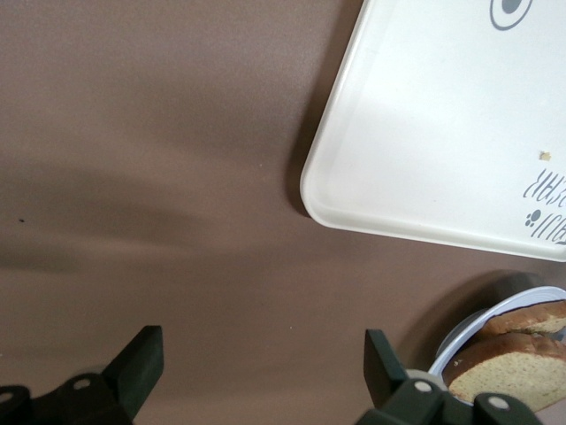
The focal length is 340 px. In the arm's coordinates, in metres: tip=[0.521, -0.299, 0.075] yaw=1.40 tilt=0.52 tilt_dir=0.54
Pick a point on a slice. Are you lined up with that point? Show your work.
Slice: pixel (522, 367)
Spot straight below the gripper: (227, 257)
Gap right in the image: about 0.257 m
Gap up in the image: about -0.152 m
Image right, in the arm's axes = (cos(yaw), sin(yaw)) = (cos(1.40), sin(1.40)) = (0.170, 0.985)
Image up, in the arm's axes = (-sin(yaw), cos(yaw)) = (-0.985, 0.170)
Move = gap right * image right + gap up * image up = 0.257 * (0.170, 0.985) + (-0.152) * (-0.985, 0.170) = (0.193, 0.227) m
New position = tip + move = (0.521, -0.299) + (0.193, 0.227) = (0.714, -0.072) m
Length of the move = sqrt(0.193^2 + 0.227^2) = 0.298 m
Lined up (within 0.02 m)? 0.298 >= 0.02, so no
